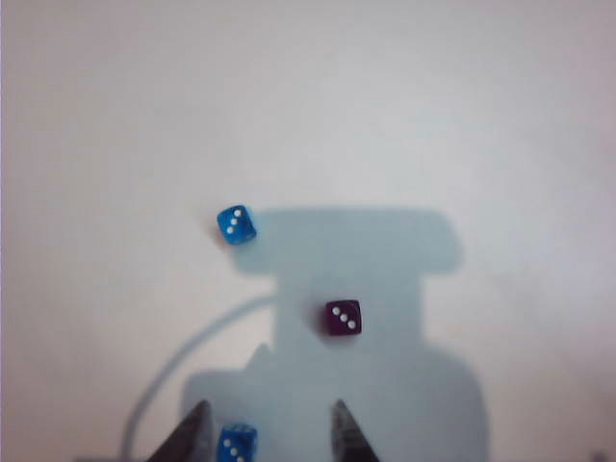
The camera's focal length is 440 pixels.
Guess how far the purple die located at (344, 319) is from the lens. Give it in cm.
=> 15.1 cm.
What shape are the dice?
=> Cubes with rounded corners
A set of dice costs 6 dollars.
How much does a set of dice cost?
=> 6 dollars
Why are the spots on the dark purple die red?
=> The spots on the dark purple die are white, not red.
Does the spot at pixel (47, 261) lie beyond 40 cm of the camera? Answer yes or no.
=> No.
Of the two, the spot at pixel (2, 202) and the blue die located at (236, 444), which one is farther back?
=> The spot at pixel (2, 202).
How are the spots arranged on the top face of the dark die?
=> Three white spots run in a diagonal line across the face.
